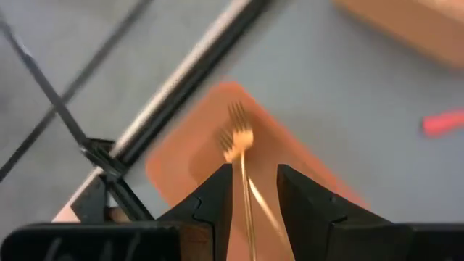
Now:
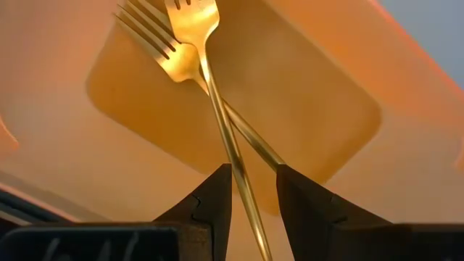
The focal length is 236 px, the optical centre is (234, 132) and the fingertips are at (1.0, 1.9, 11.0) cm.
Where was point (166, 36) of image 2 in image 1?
[229, 142]
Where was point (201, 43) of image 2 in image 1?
[243, 148]
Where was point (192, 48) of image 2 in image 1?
[238, 149]
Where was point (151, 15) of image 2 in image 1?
[226, 135]
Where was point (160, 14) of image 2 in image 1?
[230, 135]
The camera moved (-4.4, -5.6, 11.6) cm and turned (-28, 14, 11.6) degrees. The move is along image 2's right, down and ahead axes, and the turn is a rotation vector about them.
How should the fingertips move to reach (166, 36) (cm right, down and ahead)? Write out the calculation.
Same point in image 1: (229, 142)
Lens distortion: small
With the camera's turn undone = (229, 142) rotated by (28, -14, -11.6) degrees = (155, 25)
Parallax in x = 155 − 166 = -11 px
Pixels from centre = 155 − 234 = -79 px
Depth = (focal length × move right − pixels from centre × move ahead) / parallax = (236 × (-4.4) − (-79) × 11.6) / (-11) = (-1038.4 − (-916.4)) / (-11) = -122 / (-11) = 11.1 cm
Right of the camera = (x − centre x) × depth / focal length = (166 − 234) × 11.1 / 236 = -3.2 cm
Down from the camera = (y − centre y) × depth / focal length = (36 − 132) × 11.1 / 236 = -4.5 cm
Offset = (right, down, depth) − fingertips = (-3.2, -4.5, 11.1) − (1.0, 1.9, 11.0) = (-4.2, -6.4, 0.1) cm
Is that point where the fingertips would close? no
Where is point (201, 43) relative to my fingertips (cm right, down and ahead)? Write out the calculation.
Same point in image 1: (243, 148)
Lens distortion: small
With the camera's turn undone = (243, 148) rotated by (28, -14, -11.6) degrees = (172, 30)
Parallax in x = 172 − 201 = -29 px
Pixels from centre = 172 − 234 = -62 px
Depth = (focal length × move right − pixels from centre × move ahead) / parallax = (236 × (-4.4) − (-62) × 11.6) / (-29) = (-1038.4 − (-719.2)) / (-29) = -319.2 / (-29) = 11.0 cm
Right of the camera = (x − centre x) × depth / focal length = (201 − 234) × 11.0 / 236 = -1.5 cm
Down from the camera = (y − centre y) × depth / focal length = (43 − 132) × 11.0 / 236 = -4.1 cm
Offset = (right, down, depth) − fingertips = (-1.5, -4.1, 11.0) − (1.0, 1.9, 11.0) = (-2.5, -6.0, 0.0) cm
Is that point where the fingertips would close? no
